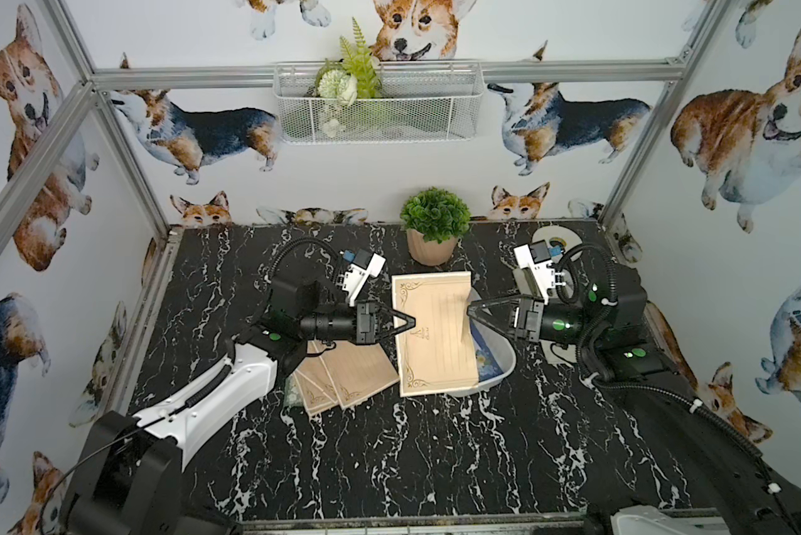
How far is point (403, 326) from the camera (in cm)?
73.2
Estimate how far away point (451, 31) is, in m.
0.904
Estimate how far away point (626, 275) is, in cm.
60.4
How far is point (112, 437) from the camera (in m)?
0.441
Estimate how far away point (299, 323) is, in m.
0.643
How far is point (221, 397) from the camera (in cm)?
52.0
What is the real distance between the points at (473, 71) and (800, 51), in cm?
51.1
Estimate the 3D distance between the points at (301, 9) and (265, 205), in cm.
49.9
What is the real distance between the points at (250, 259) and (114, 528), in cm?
79.5
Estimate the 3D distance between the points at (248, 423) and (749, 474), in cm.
75.4
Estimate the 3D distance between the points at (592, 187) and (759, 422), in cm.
61.8
